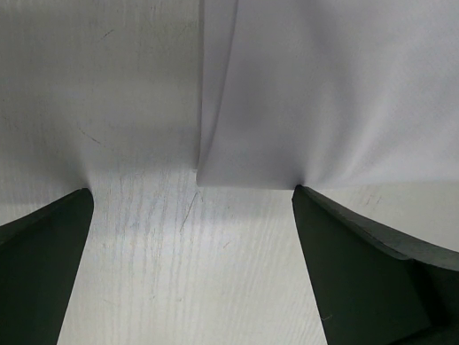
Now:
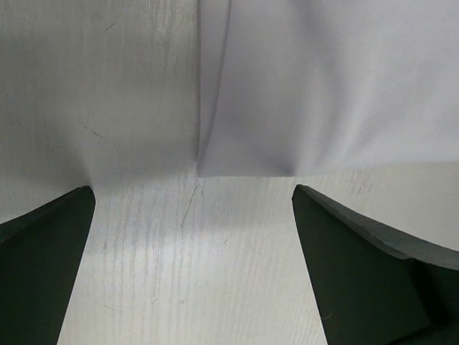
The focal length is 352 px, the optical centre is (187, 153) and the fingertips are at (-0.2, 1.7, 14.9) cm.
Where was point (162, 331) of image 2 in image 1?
[160, 325]
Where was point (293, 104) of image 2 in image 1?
[300, 119]
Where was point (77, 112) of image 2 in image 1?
[75, 118]
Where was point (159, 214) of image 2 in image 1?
[158, 217]
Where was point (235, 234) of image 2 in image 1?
[235, 239]
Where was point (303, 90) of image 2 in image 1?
[311, 106]
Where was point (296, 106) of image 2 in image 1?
[303, 122]
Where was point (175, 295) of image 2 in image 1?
[174, 293]
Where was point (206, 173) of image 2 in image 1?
[207, 183]
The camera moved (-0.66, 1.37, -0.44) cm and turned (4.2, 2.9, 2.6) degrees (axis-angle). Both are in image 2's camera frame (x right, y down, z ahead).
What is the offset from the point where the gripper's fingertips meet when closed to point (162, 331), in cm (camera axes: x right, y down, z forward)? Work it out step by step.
In image 1: (160, 325)
Lens distortion: small
With the camera's turn undone = (160, 325) rotated by (-4.2, -2.9, -2.6) degrees = (149, 361)
Disparity in y = 361 − 331 = 30 px
Pixels from centre = 361 − 153 = 208 px
Depth = (focal length × move down − pixels from centre × move ahead) / disparity = (352 × 1.37 − 208 × (-0.44)) / 30 = (482.24 − (-91.52)) / 30 = 573.76 / 30 = 19.1 cm
Right of the camera = (x − centre x) × depth / focal length = (162 − 187) × 19.1 / 352 = -1.4 cm
Down from the camera = (y − centre y) × depth / focal length = (331 − 153) × 19.1 / 352 = 9.7 cm
From the fingertips = (right, down, depth) − fingertips = (-1.4, 9.7, 19.1) − (-0.2, 1.7, 14.9) = (-1.2, 8.0, 4.2) cm
Would closing now pinch that exact spot? no
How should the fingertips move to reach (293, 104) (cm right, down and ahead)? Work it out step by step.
In image 1: (300, 119)
Lens distortion: small
With the camera's turn undone = (300, 119) rotated by (-4.2, -2.9, -2.6) degrees = (279, 141)
Disparity in y = 141 − 104 = 37 px
Pixels from centre = 141 − 153 = -12 px
Depth = (focal length × move down − pixels from centre × move ahead) / disparity = (352 × 1.37 − (-12) × (-0.44)) / 37 = (482.24 − 5.28) / 37 = 476.96 / 37 = 12.9 cm
Right of the camera = (x − centre x) × depth / focal length = (293 − 187) × 12.9 / 352 = 3.9 cm
Down from the camera = (y − centre y) × depth / focal length = (104 − 153) × 12.9 / 352 = -1.8 cm
From the fingertips = (right, down, depth) − fingertips = (3.9, -1.8, 12.9) − (-0.2, 1.7, 14.9) = (4.1, -3.5, -2.0) cm
Would closing now pinch that exact spot? no
